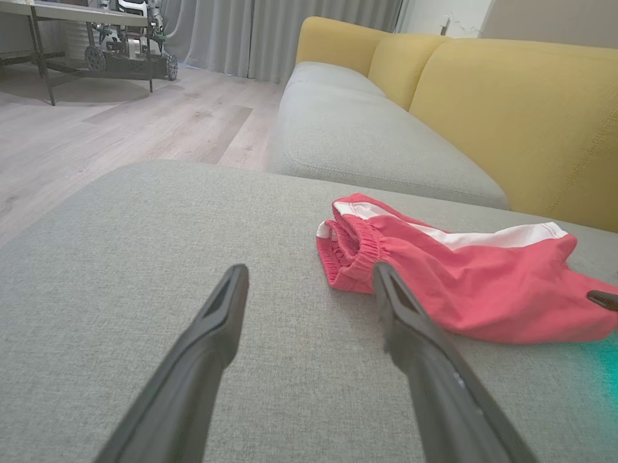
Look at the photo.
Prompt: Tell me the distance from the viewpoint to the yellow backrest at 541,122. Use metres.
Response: 0.74 meters

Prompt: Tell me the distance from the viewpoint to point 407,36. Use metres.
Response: 1.95 meters

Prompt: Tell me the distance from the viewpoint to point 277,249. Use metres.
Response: 0.31 meters

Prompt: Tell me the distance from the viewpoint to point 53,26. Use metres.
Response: 2.44 meters

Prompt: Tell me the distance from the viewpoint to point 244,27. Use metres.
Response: 3.31 meters

